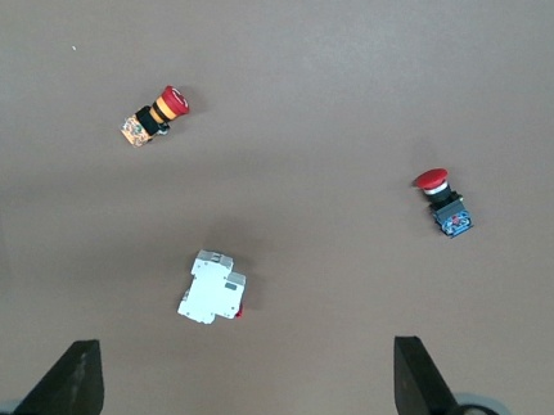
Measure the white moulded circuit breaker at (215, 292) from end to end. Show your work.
Physical size ≈ 8.3 cm
Endpoints: (205, 323), (227, 256)
Size in pixels = √((227 − 205)² + (323 − 256)²) = 71 px
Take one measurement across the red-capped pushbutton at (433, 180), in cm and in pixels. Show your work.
Physical size ≈ 3.6 cm
Endpoints: (419, 188), (448, 173)
Size in pixels = √((448 − 419)² + (188 − 173)²) = 33 px
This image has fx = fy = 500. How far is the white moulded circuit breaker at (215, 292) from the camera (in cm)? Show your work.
Depth = focal length × physical size ÷ size in pixels = 500 × 8.3 ÷ 71 = 58.5 cm
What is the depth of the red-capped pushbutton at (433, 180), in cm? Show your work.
Depth = focal length × physical size ÷ size in pixels = 500 × 3.6 ÷ 33 = 54.5 cm
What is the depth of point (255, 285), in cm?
62.5
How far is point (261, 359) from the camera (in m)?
0.639
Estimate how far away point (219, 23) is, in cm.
57.8
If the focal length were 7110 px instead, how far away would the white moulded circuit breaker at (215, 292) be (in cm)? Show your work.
Depth = focal length × physical size ÷ size in pixels = 7110 × 8.3 ÷ 71 = 831.2 cm
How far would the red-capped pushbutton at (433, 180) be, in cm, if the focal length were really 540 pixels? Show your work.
Depth = focal length × physical size ÷ size in pixels = 540 × 3.6 ÷ 33 = 58.9 cm
